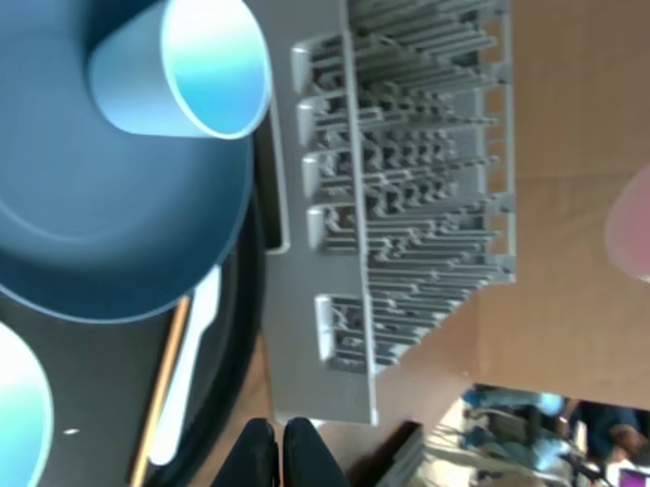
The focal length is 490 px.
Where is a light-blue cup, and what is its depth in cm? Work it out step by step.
Location: (202, 59)
Endpoints: (89, 69), (270, 69)
Size in pixels = 270 - 89 = 181 px
True size ≈ 10.2 cm
Depth = focal length · true size / size in pixels = 490 · 10.2 / 181 = 27.6 cm
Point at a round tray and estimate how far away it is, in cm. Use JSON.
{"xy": [99, 358], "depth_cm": 29.9}
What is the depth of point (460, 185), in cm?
76.5
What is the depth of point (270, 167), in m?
0.387
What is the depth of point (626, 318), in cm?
82.1
